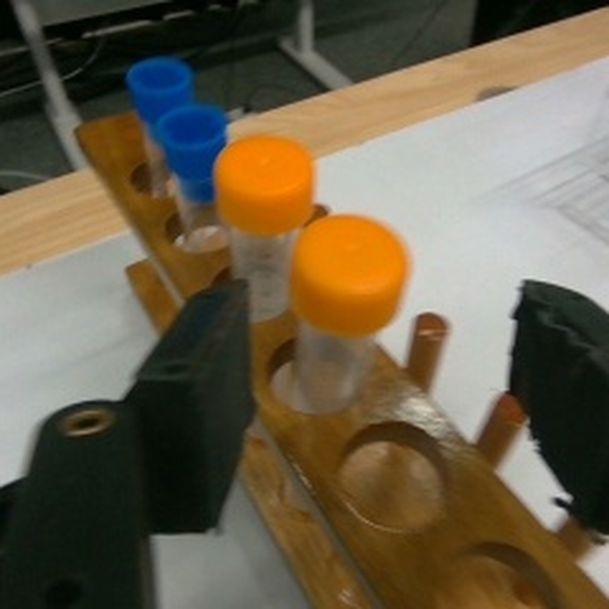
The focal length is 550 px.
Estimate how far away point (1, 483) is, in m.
0.198
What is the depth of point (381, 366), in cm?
13.0
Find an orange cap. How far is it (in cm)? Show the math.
Pixel: (348, 260)
Endpoints: (348, 216), (348, 333)
Size in the image = 333 - 216 = 117 px
Physical size: about 2.2 cm
Depth = focal length * physical size / size in the image = 550 * 2.2 / 117 = 10.3 cm
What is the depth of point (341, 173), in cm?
32.5
